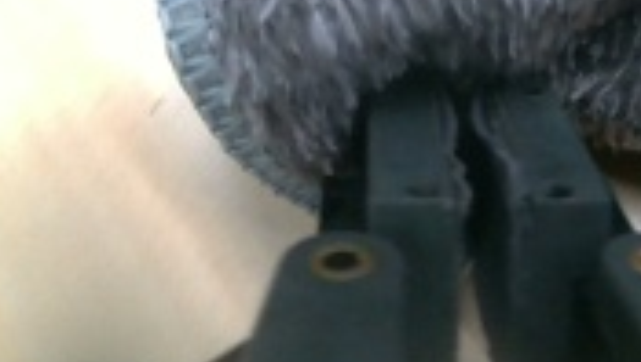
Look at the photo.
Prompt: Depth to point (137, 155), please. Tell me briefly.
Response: Along the camera's viewing axis, point (137, 155) is 11.8 cm out.

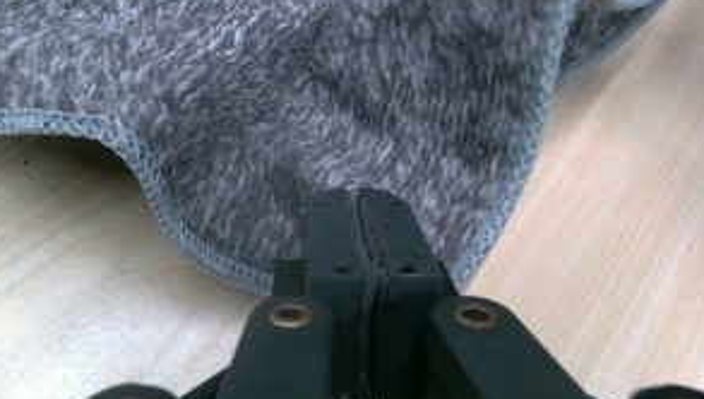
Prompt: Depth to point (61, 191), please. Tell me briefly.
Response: Along the camera's viewing axis, point (61, 191) is 12.2 cm out.

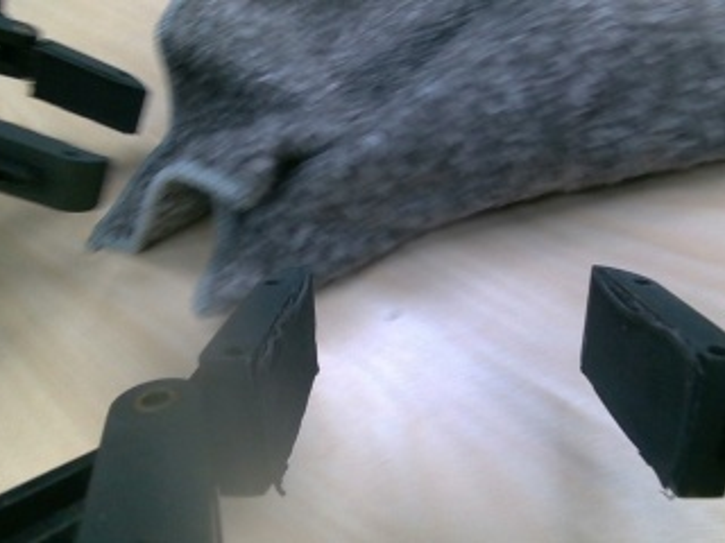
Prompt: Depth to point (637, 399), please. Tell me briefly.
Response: Along the camera's viewing axis, point (637, 399) is 7.8 cm out.

